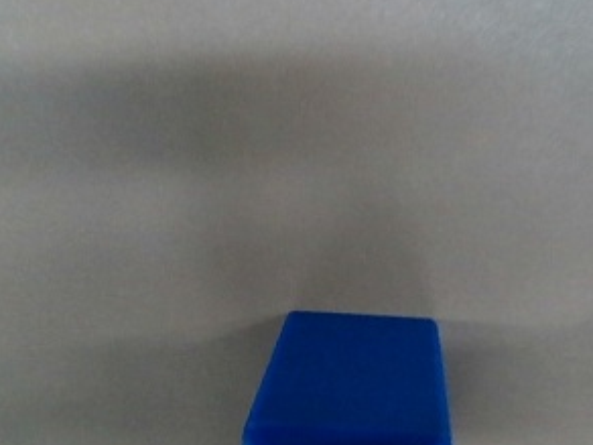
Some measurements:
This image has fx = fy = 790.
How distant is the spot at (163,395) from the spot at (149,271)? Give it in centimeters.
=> 4.0 centimeters
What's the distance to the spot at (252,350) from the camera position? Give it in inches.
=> 9.5 inches
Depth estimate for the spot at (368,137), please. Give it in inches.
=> 8.7 inches
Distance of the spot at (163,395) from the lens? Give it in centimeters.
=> 24.9 centimeters
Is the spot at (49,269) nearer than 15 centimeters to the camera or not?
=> no
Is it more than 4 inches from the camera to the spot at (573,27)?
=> yes
